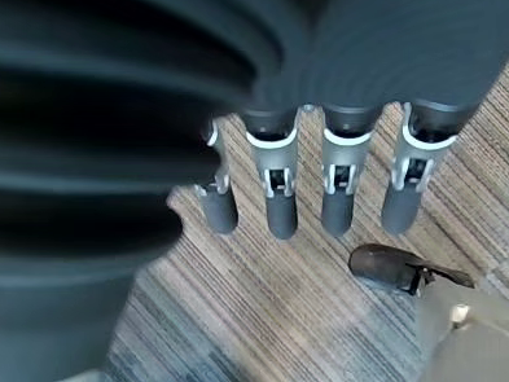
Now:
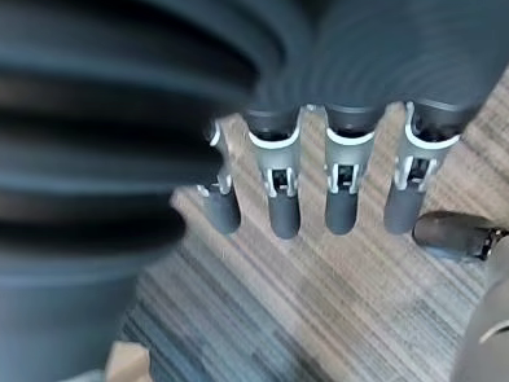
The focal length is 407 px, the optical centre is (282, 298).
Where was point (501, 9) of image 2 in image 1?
on the gripper
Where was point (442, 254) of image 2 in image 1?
[375, 285]
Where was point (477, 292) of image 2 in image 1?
[405, 322]
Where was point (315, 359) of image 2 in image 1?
[251, 381]
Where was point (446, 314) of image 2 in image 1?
[377, 341]
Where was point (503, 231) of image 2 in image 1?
[429, 268]
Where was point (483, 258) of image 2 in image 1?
[412, 293]
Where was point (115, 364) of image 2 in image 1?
out of view
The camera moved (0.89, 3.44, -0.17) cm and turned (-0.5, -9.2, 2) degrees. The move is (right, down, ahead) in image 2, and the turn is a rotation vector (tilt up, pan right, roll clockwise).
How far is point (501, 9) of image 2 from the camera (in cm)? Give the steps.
Match in image 1: it moves with the camera, so can't triangulate
Depth by eye ≈ 8.1 cm
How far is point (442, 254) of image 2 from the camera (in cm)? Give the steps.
Match in image 1: (375, 285)
Lens distortion: small
With the camera's turn undone = (375, 285) rotated by (0.5, 9.2, -2) degrees = (446, 276)
Parallax in y = 276 - 254 = 22 px
Pixels from centre = 276 - 298 = -22 px
Depth = (focal length * move down - pixels from centre * move ahead) / parallax = (407 * 3.44 - (-22) * (-0.17)) / 22 = (1400.08 - 3.74) / 22 = 1396.34 / 22 = 63.5 cm
